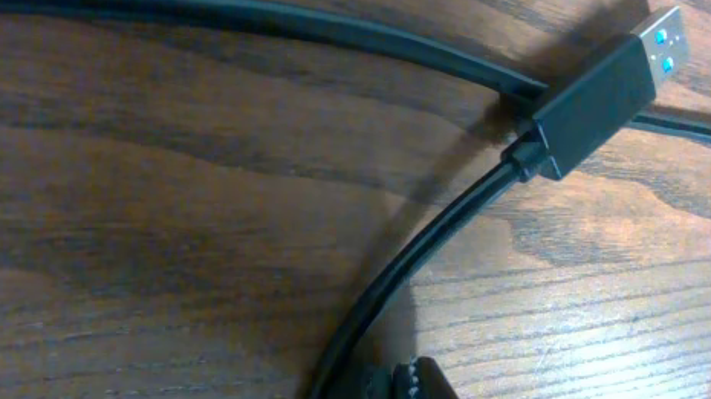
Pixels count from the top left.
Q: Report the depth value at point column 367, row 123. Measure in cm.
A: about 8.5cm
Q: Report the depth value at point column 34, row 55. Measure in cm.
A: about 6.6cm
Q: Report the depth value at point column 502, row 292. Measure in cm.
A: about 10.6cm
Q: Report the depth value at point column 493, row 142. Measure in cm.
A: about 9.6cm
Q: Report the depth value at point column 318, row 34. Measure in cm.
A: about 7.7cm
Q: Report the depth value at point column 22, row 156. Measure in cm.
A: about 6.8cm
